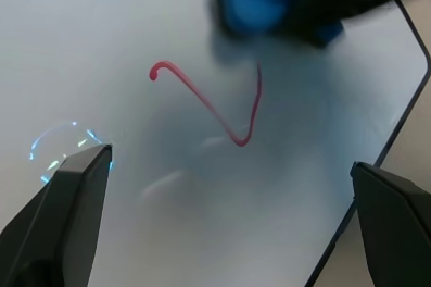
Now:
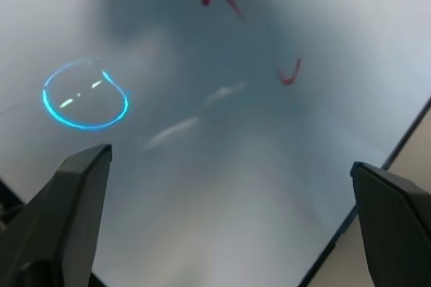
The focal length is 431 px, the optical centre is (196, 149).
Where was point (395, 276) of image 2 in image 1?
on the gripper
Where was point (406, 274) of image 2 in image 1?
on the gripper
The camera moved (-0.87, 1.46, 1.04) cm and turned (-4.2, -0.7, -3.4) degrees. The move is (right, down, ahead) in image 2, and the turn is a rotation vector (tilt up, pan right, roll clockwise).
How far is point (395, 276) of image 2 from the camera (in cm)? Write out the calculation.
Match in image 1: it moves with the camera, so can't triangulate
Depth by eye ≈ 9.7 cm
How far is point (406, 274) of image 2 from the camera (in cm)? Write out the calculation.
Match in image 1: it moves with the camera, so can't triangulate
Depth by eye ≈ 9.3 cm
